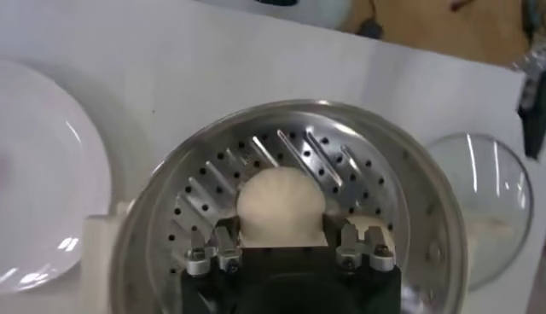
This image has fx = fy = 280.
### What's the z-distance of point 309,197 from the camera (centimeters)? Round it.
23

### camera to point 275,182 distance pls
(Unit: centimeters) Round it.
24

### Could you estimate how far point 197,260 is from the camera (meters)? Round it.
0.15

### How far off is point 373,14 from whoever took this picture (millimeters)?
1035

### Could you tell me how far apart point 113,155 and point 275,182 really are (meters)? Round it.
0.28

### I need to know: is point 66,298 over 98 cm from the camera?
No

